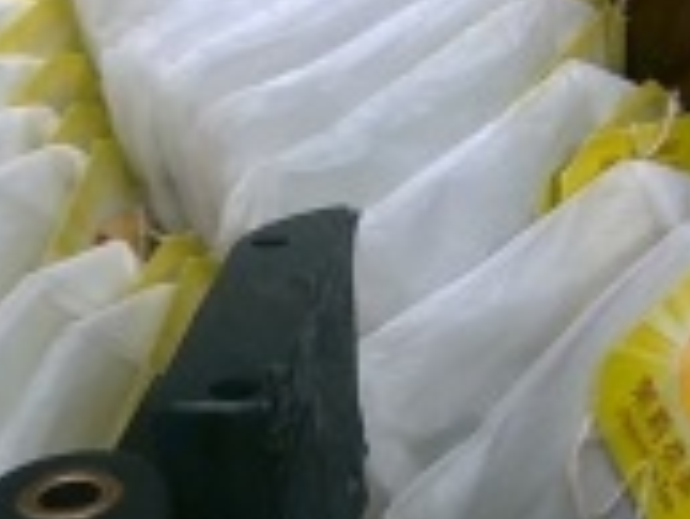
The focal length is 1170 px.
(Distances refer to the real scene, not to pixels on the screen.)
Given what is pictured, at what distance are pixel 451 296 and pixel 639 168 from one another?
2.9cm

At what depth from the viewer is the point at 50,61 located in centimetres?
13.3

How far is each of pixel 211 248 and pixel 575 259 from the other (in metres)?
0.04

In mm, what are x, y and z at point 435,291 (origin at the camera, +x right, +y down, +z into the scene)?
(10, 3, 123)

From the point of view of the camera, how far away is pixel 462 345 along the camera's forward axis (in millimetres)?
121

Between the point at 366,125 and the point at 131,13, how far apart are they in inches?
1.10

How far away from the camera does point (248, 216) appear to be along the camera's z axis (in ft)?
0.40

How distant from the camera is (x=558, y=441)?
0.394ft

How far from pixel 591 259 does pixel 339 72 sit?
0.112 ft

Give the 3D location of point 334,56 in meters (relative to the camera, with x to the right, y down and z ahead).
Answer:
(-0.001, -0.022, 0.128)

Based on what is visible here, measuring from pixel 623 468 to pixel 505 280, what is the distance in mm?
24

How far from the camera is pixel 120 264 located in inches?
4.96

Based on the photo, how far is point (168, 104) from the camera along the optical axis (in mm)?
126

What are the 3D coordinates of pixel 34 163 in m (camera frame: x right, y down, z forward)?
(-0.032, -0.010, 0.126)

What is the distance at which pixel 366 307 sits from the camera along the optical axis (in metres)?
0.12

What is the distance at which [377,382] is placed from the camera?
11.9 cm

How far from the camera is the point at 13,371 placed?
116 mm
